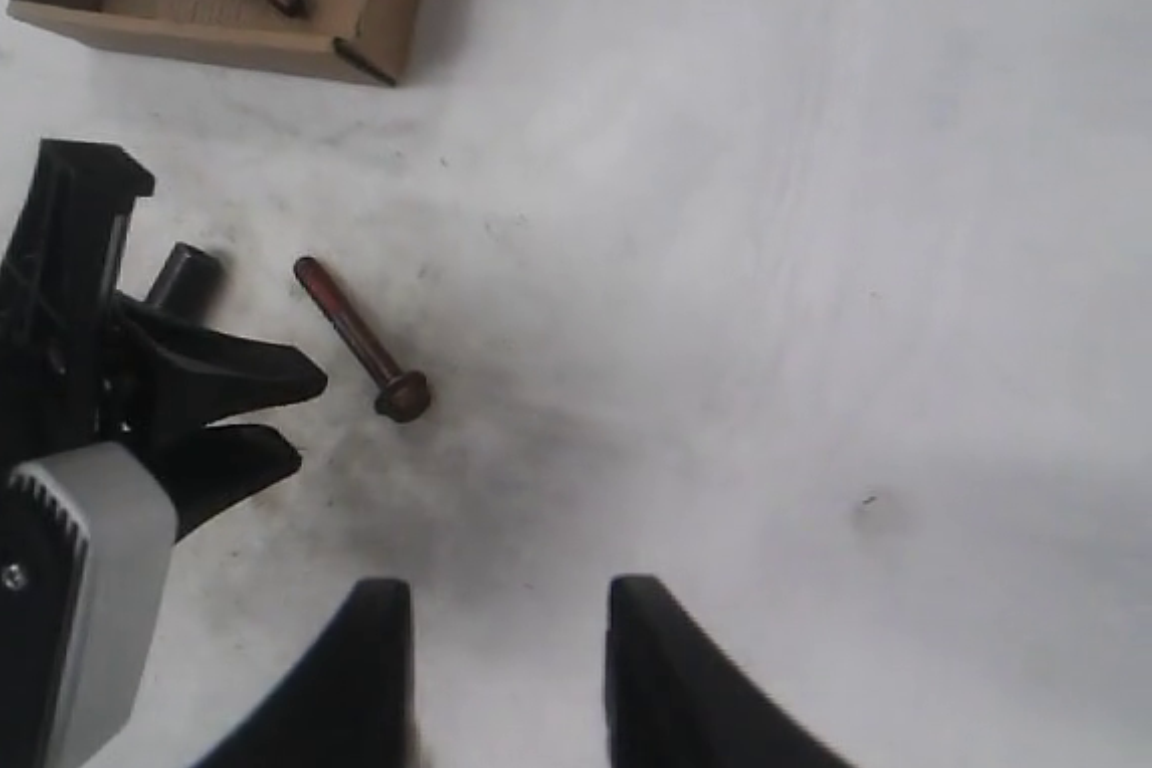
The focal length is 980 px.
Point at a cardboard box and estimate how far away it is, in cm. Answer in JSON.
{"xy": [368, 27], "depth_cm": 32.4}
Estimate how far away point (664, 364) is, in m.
0.313
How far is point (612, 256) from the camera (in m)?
0.322
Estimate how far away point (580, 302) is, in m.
0.325
